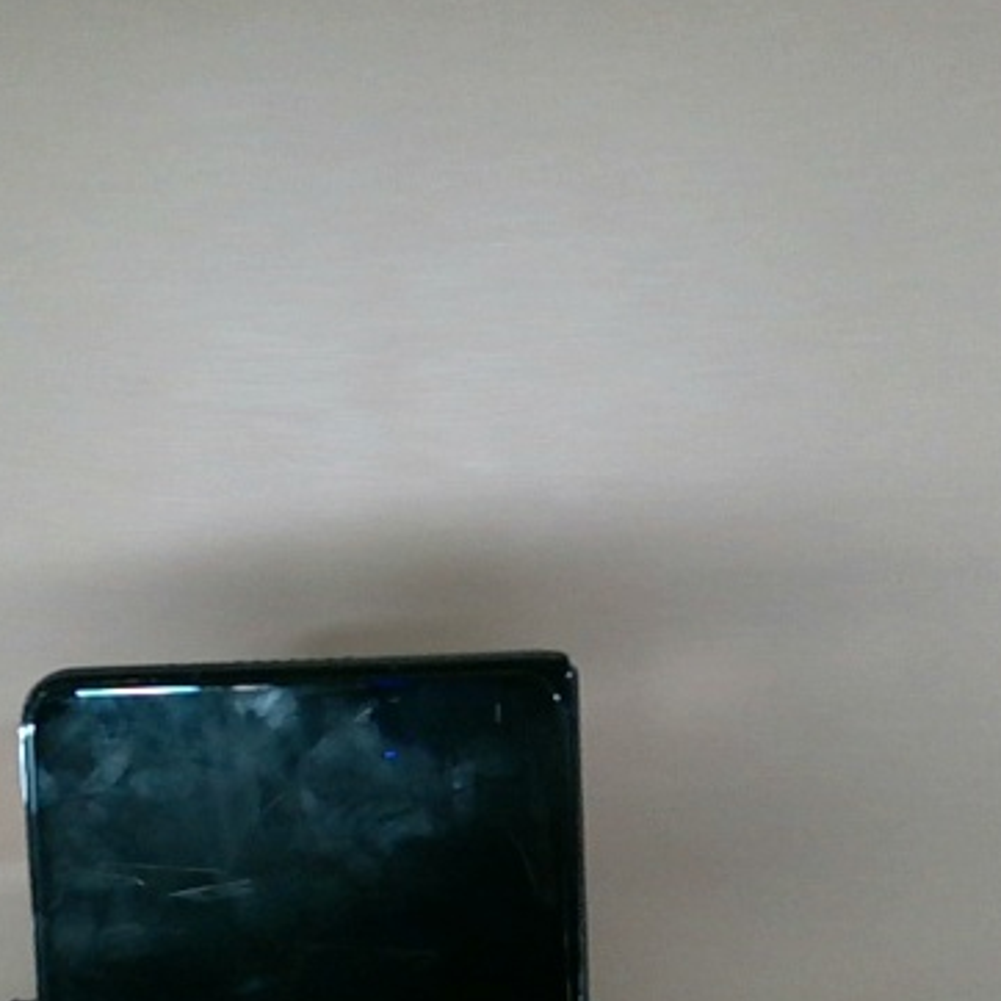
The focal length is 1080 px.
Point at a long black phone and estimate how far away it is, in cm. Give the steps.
Pixel: (308, 866)
Edges: (39, 991), (584, 971)
Apparent span = √((584 − 39)² + (991 − 971)²) = 545 px
True span ≈ 7.0 cm
Distance = focal length × true span / apparent span = 1080 × 7.0 / 545 = 13.9 cm
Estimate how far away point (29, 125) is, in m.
0.216
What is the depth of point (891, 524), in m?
0.223
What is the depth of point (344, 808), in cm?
13.4
